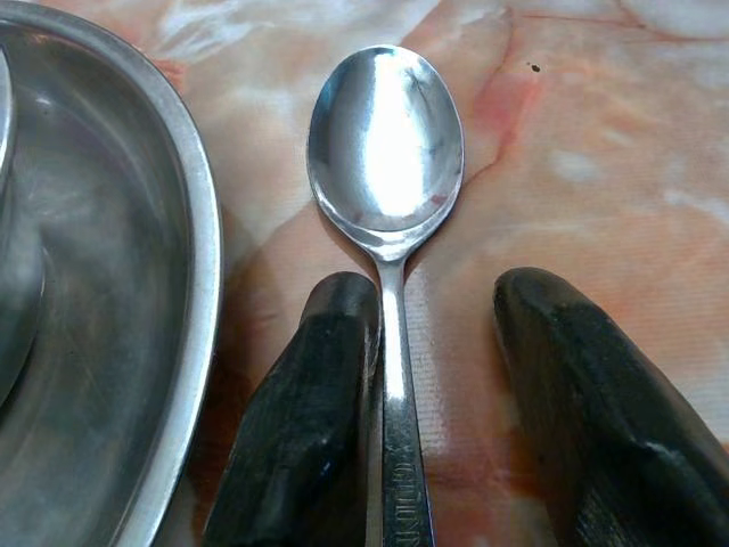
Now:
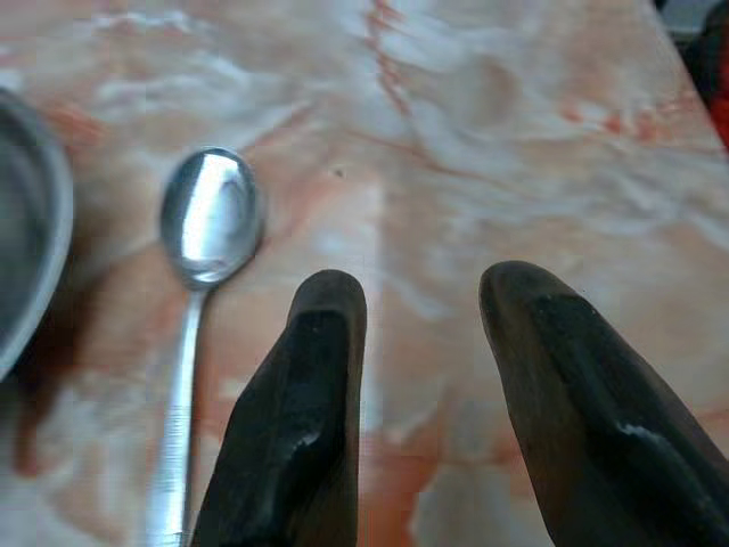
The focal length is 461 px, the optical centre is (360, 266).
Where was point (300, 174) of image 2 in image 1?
[480, 80]
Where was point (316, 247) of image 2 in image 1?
[550, 173]
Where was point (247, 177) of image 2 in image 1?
[435, 78]
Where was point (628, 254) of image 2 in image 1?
out of view
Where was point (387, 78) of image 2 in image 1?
out of view
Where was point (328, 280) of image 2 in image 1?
on the gripper
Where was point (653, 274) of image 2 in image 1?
out of view
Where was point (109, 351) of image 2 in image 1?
hidden
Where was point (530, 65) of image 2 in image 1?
out of view
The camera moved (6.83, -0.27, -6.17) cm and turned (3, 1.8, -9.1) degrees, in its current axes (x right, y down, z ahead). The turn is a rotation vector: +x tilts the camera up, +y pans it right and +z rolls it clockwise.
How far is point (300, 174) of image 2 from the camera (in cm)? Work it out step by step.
In image 1: (480, 80)
Lens distortion: small
Without the rotation = (480, 80) rotated by (-3, -1.8, 9.1) degrees = (488, 128)
Shift in x = 488 − 300 = 188 px
Pixels from centre = 488 − 360 = 128 px
Depth = (focal length × move right − pixels from centre × move ahead) / shift = (461 × 6.83 − 128 × (-6.17)) / 188 = (3148.63 − (-789.76)) / 188 = 3938.39 / 188 = 20.9 cm
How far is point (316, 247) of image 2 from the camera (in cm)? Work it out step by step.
In image 1: (550, 173)
Lens distortion: small
Without the rotation = (550, 173) rotated by (-3, -1.8, 9.1) degrees = (542, 228)
Shift in x = 542 − 316 = 226 px
Pixels from centre = 542 − 360 = 182 px
Depth = (focal length × move right − pixels from centre × move ahead) / shift = (461 × 6.83 − 182 × (-6.17)) / 226 = (3148.63 − (-1122.94)) / 226 = 4271.57 / 226 = 18.9 cm
